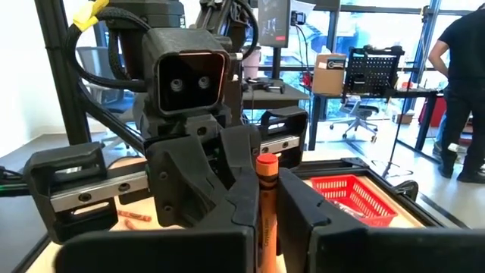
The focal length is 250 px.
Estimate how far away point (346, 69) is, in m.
2.190
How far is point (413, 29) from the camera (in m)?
3.616
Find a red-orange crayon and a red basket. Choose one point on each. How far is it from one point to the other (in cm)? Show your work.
Red-orange crayon: pixel (129, 214), depth: about 51.0 cm
Red basket: pixel (342, 189), depth: about 58.4 cm
Offset in the image plane: about 47.6 cm
Depth offset = 58.4 - 51.0 = 7.4 cm
Total distance = sqrt(offset in the image plane^2 + depth offset^2) = sqrt(47.6^2 + 7.4^2) = 48.2 cm
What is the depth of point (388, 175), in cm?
248.3
